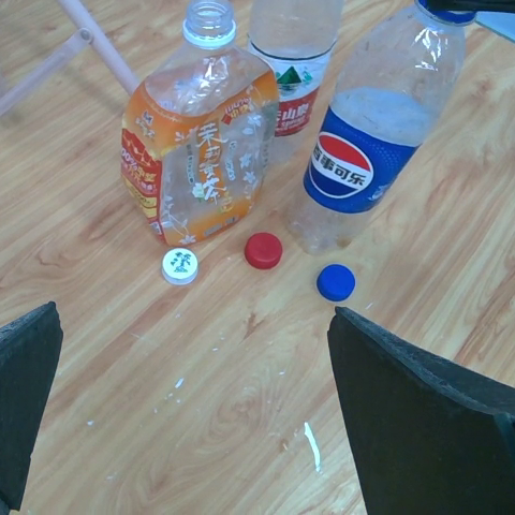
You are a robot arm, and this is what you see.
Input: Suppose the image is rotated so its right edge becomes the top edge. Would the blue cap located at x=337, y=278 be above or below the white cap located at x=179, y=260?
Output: above
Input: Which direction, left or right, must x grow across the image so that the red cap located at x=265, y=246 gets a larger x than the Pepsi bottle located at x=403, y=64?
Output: left
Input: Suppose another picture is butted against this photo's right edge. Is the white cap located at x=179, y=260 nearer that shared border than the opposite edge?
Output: no
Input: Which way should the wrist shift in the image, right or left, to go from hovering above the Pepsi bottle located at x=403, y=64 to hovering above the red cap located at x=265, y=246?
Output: left
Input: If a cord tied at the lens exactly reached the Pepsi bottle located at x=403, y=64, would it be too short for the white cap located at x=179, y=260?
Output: yes
